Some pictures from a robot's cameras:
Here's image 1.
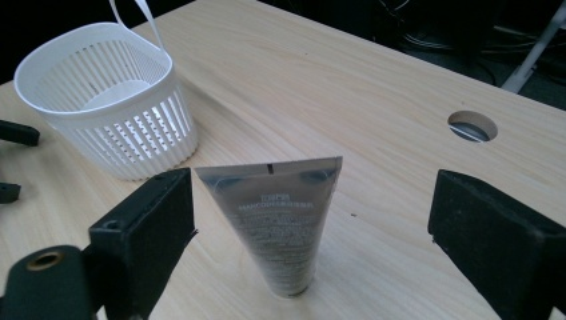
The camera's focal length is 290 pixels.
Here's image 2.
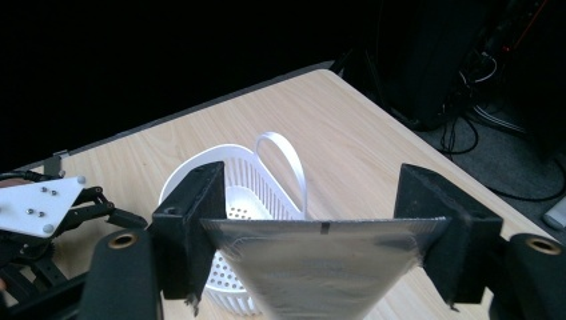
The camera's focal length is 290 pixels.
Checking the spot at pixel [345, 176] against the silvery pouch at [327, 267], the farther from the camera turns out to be the spot at pixel [345, 176].
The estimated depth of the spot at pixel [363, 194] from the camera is 40 cm.
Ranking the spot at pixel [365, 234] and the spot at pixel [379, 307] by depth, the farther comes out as the spot at pixel [379, 307].
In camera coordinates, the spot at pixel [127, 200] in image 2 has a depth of 39 cm.
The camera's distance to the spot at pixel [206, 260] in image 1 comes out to 24 cm.
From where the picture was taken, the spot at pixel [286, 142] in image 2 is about 25 cm away.
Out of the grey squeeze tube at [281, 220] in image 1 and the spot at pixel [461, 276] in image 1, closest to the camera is the grey squeeze tube at [281, 220] in image 1.
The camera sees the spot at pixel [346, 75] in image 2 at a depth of 150 cm.
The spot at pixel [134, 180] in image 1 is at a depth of 30 cm.
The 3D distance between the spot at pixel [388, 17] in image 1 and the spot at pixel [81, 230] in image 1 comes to 156 cm.
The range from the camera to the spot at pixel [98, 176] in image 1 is 31 cm.
